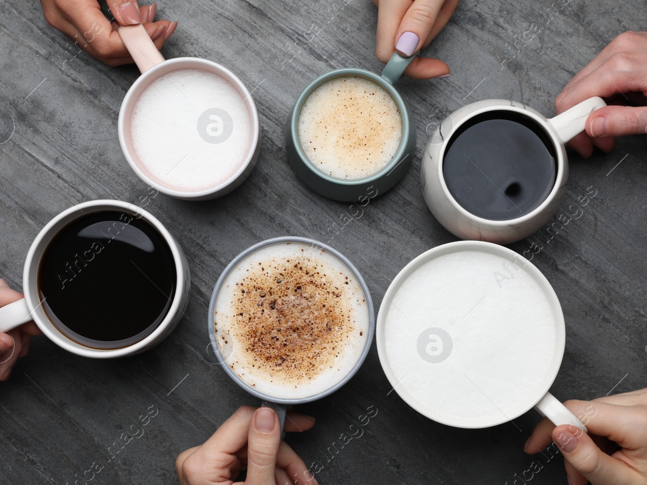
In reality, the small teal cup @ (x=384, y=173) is three inches wide.
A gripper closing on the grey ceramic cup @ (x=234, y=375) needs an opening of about four inches.
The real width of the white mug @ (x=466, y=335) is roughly four inches.
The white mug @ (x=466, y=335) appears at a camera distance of fifteen inches.
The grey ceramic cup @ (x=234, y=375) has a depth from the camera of fifteen inches.
